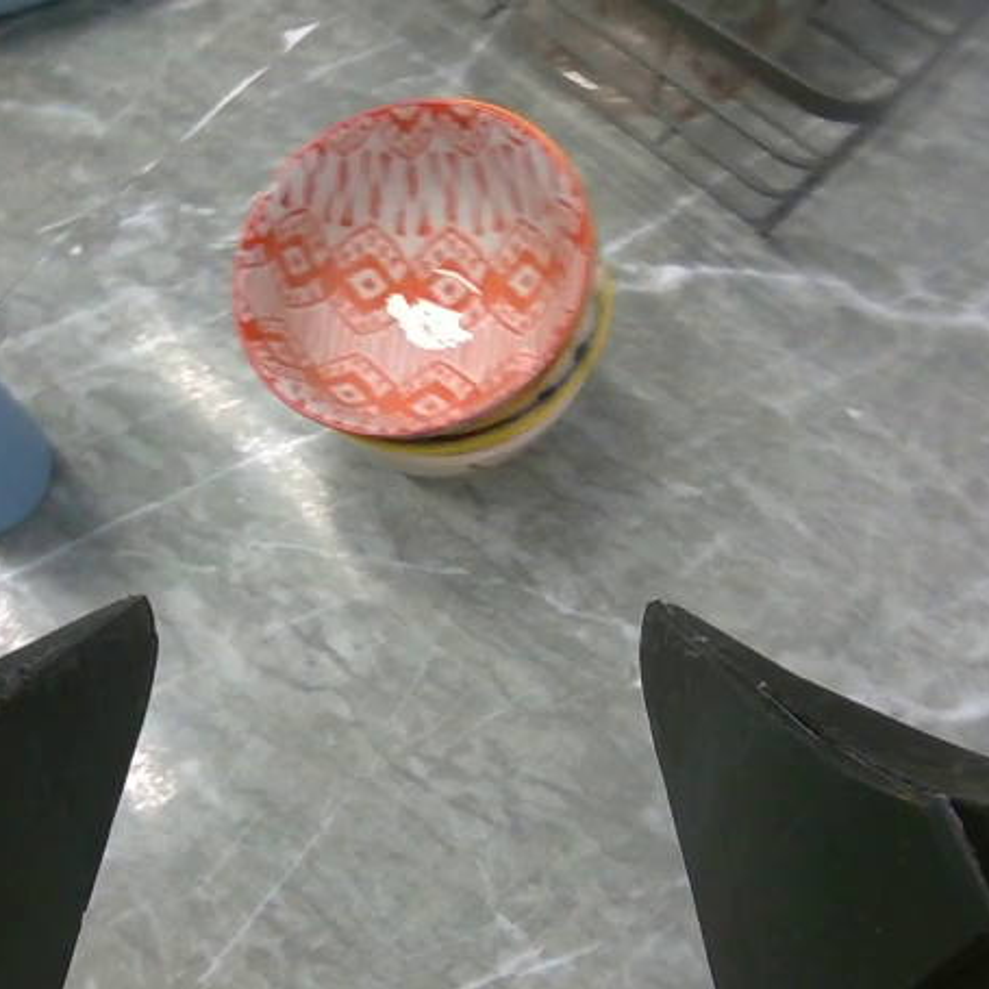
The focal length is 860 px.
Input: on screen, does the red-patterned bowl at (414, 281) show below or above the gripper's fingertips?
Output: above
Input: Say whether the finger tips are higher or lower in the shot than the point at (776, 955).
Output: higher
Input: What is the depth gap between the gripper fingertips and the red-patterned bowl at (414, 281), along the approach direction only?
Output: around 192 mm
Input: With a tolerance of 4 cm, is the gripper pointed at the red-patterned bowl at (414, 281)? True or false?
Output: false
